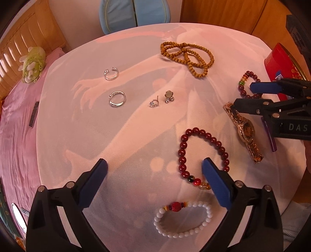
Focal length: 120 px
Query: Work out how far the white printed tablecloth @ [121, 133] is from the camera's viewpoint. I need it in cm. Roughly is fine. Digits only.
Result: 12
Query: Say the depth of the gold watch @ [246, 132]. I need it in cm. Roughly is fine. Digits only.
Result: 11
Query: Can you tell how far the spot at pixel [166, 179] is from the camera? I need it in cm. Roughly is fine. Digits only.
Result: 11
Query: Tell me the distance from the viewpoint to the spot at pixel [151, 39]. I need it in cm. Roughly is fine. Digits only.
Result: 18
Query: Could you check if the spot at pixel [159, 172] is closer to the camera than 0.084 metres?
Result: No
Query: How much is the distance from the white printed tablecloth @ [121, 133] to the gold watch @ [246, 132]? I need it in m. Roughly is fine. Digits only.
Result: 0.15
